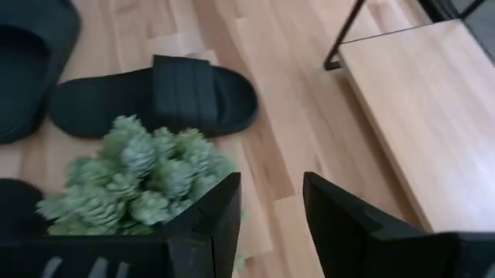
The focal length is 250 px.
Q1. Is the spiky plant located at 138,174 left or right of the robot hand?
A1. left

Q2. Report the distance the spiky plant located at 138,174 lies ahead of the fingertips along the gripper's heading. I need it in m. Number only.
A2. 0.05

